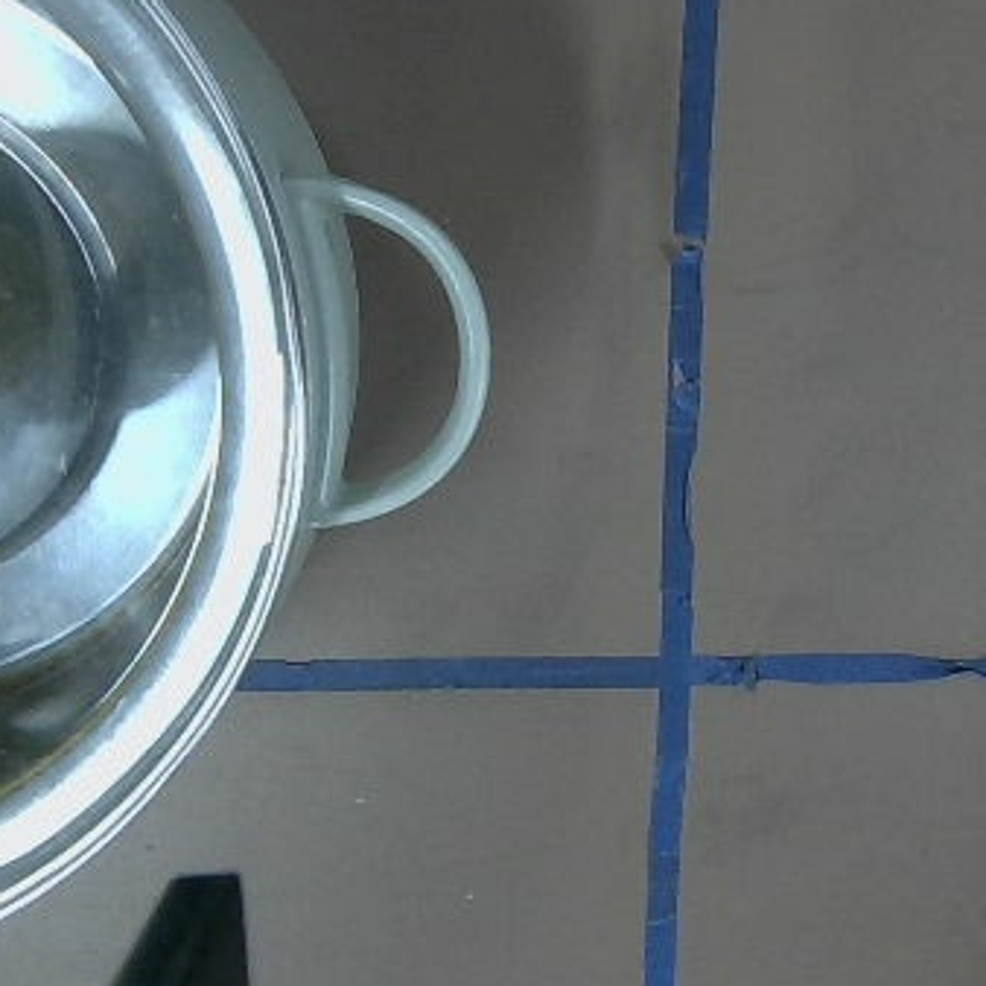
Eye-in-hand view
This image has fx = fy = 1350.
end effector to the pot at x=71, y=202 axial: 7.3in
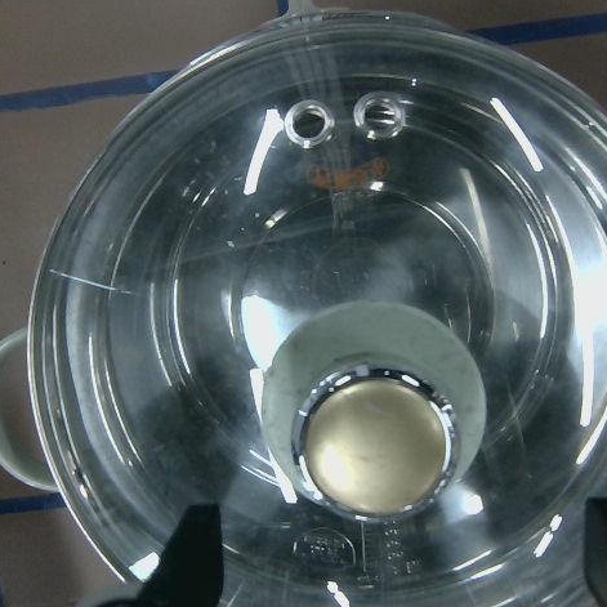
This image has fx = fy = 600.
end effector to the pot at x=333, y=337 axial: 0.5in
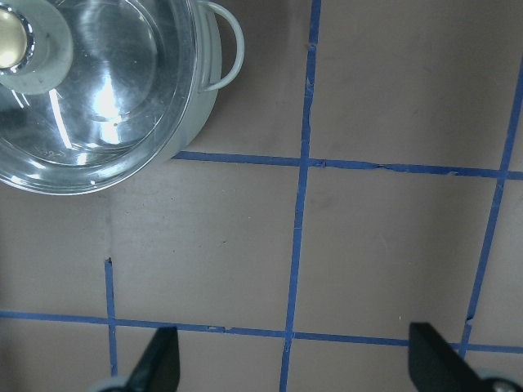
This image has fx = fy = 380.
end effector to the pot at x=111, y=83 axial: 9.5in
